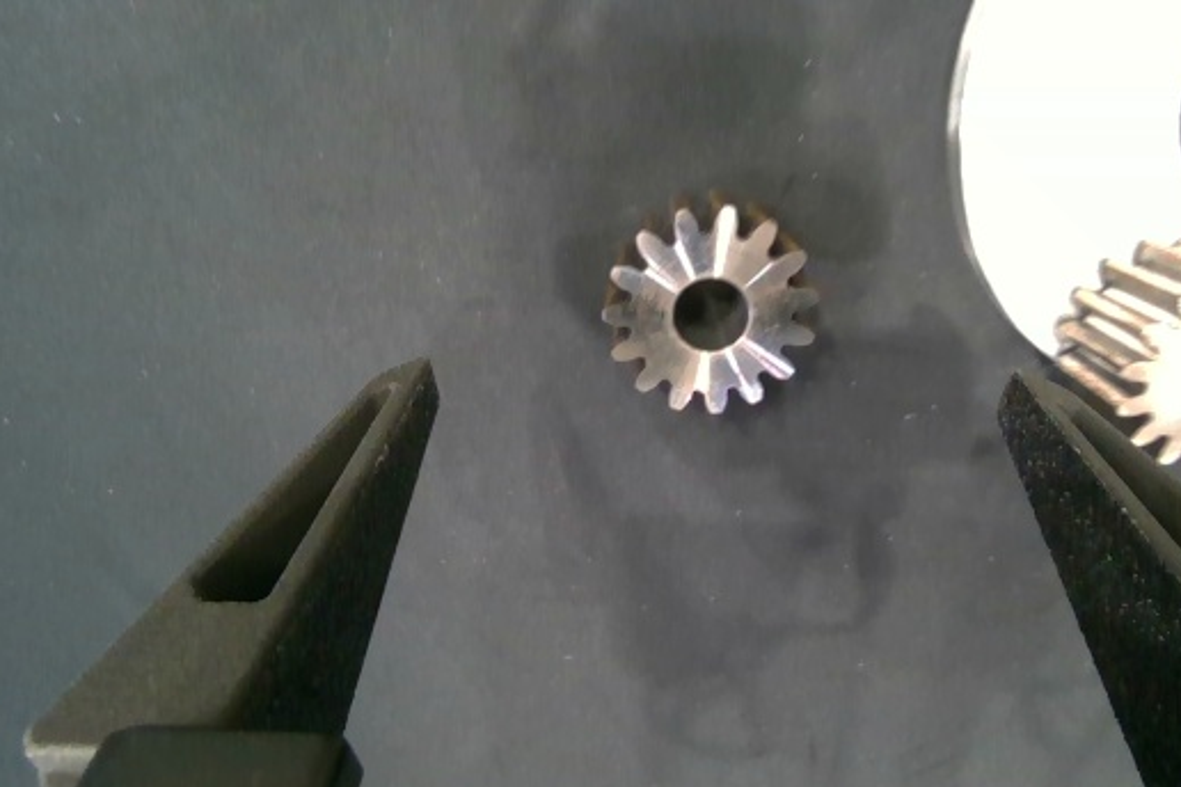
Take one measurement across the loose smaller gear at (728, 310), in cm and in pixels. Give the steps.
True size ≈ 3.8 cm
Edge pixels: (610, 303), (795, 314)
Size in the image = √((795 - 610)² + (314 - 303)²) = 185 px
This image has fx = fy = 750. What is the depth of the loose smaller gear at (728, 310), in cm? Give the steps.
Depth = focal length × true size / size in the image = 750 × 3.8 / 185 = 15.4 cm
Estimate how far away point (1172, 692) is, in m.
0.082
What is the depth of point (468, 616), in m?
0.211
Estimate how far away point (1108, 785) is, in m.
0.245
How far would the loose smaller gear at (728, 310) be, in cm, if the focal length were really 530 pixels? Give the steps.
Depth = focal length × true size / size in the image = 530 × 3.8 / 185 = 10.9 cm
